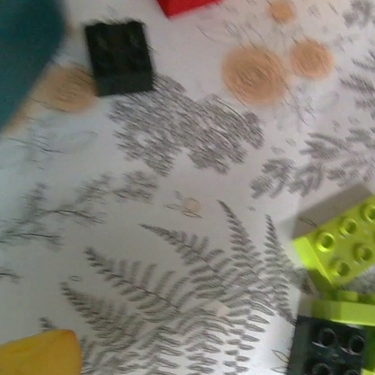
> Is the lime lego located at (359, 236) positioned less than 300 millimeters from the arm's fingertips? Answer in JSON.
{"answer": true}
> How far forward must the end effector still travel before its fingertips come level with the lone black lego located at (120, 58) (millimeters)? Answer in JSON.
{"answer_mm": 125}
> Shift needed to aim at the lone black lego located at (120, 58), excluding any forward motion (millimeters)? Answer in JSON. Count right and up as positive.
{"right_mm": -60, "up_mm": 67}
